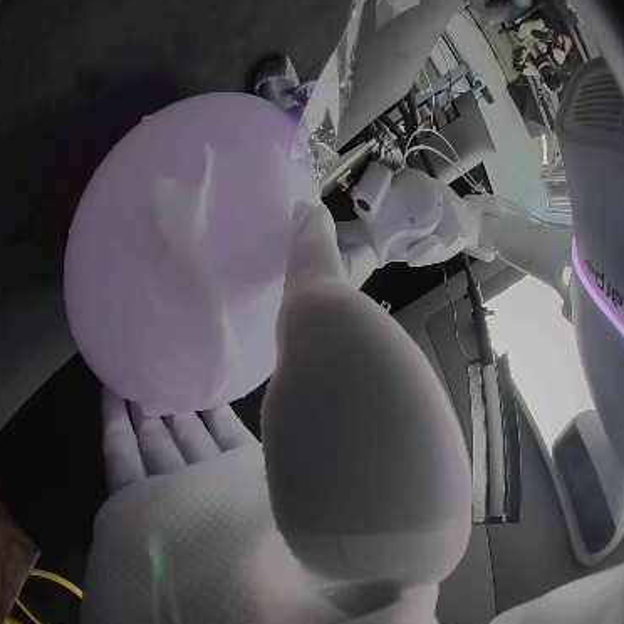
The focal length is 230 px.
Which is further off, pixel (478,391) or pixel (440,319)? pixel (440,319)
So how far away from us is pixel (452,343) in this picture? approx. 1.93 meters
What's the additional depth of pixel (442,302) compared with pixel (111,145)? approx. 2.28 meters
please estimate depth for pixel (443,327) approx. 2.12 meters
Quick one: depth of pixel (463,314)? approx. 2.03 meters
